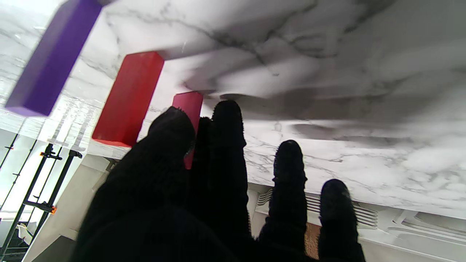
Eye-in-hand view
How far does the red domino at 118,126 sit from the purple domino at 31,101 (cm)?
around 2.6 cm

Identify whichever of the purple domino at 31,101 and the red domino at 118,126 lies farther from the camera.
the red domino

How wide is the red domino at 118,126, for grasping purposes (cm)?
around 1.8 cm

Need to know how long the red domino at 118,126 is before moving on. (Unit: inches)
around 1.7 in

